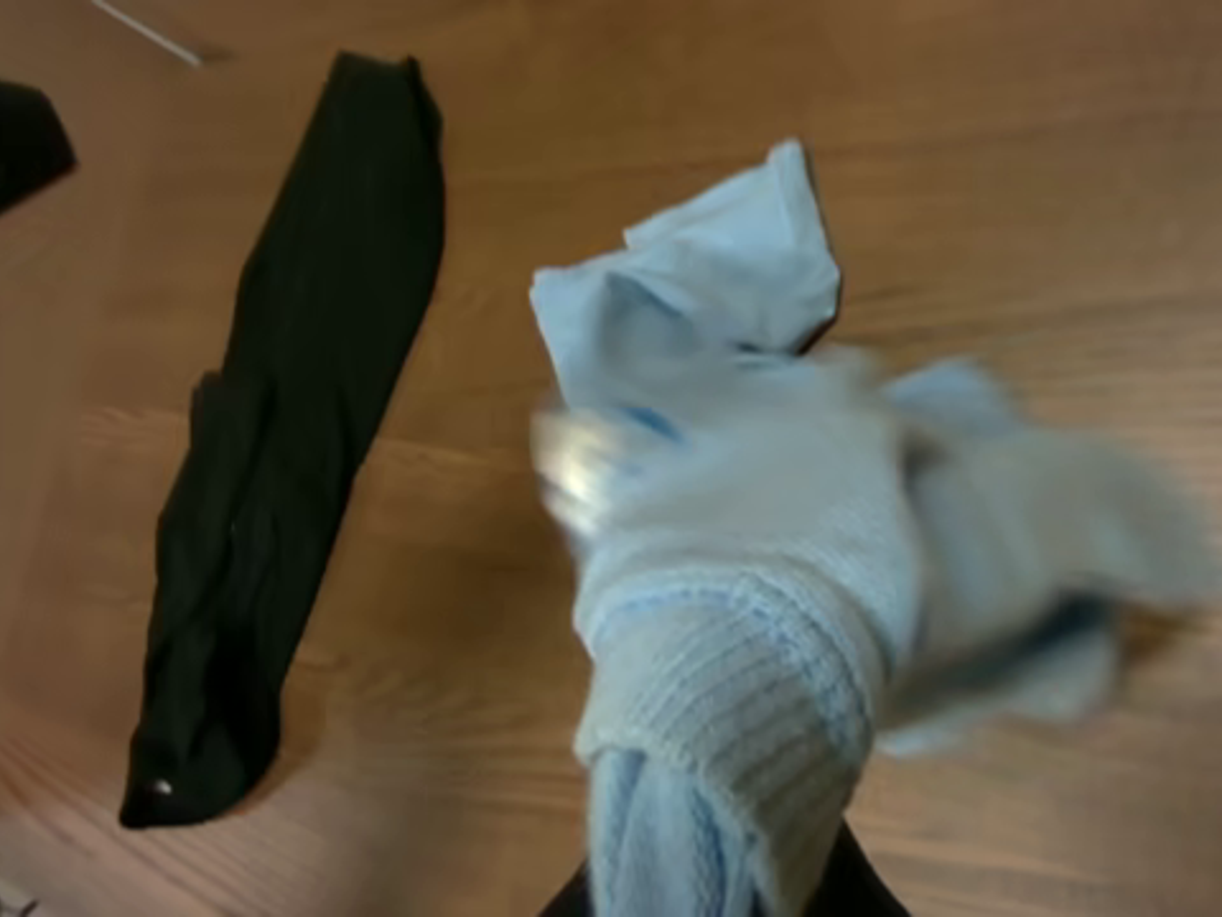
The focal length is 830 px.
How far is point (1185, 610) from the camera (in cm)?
37.8
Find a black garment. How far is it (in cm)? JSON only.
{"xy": [339, 271], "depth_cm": 67.9}
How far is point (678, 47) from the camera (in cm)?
58.5
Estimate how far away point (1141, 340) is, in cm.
41.1
